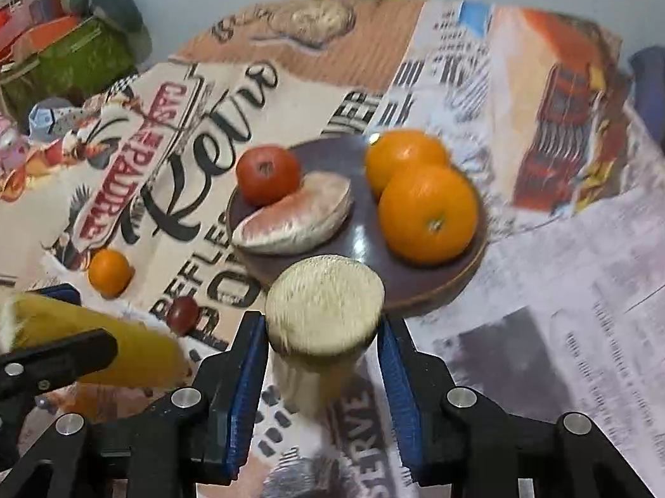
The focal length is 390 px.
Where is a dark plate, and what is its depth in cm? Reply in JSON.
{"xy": [413, 288], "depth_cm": 23.4}
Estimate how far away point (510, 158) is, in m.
0.315
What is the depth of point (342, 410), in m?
0.200
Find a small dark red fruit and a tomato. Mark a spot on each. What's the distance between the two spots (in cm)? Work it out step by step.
Small dark red fruit: pixel (184, 311), depth ≈ 24.9 cm
Tomato: pixel (268, 173), depth ≈ 28.0 cm
Difference across the image ≈ 10.9 cm
Depth difference = 28.0 − 24.9 = 3.1 cm
Total distance = √(difference across the image² + depth difference²) = √(10.9² + 3.1²) = 11.3 cm
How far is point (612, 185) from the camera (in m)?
0.274
